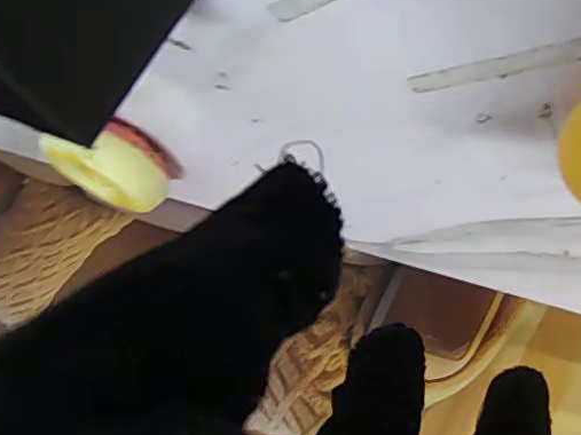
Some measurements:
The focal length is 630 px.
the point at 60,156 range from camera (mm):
462
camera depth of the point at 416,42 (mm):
213
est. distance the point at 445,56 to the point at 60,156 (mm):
321
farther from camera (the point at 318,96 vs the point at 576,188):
point at 318,96
